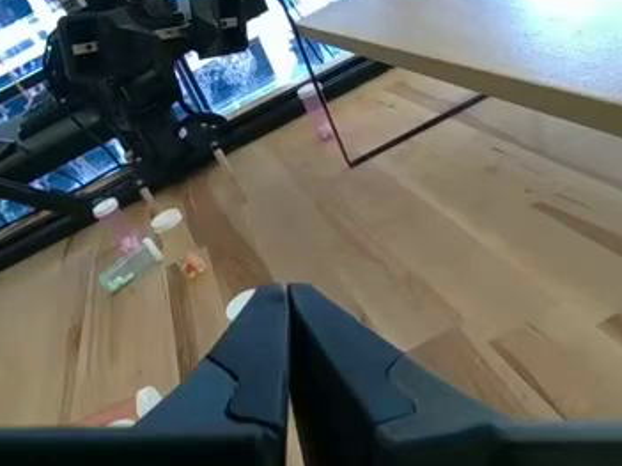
- farther object (the surface at (147, 195) | the surface at (527, 333)): surface at (147, 195)
- farther object (the surface at (427, 390) | the surface at (234, 296)): surface at (234, 296)
- farther object (the surface at (153, 236) | the surface at (422, 300)): surface at (153, 236)
- measured depth of the surface at (617, 100) (meters): 0.178
- point-to-point distance the surface at (147, 195)–the surface at (153, 236) (meters): 0.115
